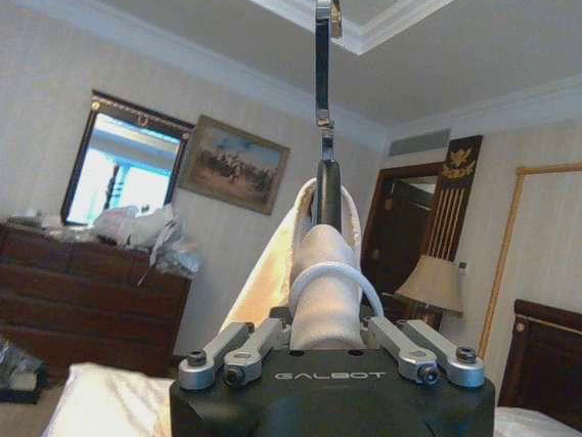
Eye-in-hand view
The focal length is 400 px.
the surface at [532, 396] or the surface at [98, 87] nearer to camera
The surface at [532, 396]
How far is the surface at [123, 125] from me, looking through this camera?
Around 3.0 m
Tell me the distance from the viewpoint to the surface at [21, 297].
Around 2.4 m
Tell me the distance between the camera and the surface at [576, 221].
Around 2.1 m
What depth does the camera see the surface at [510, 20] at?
Around 2.0 m
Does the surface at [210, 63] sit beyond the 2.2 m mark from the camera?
Yes
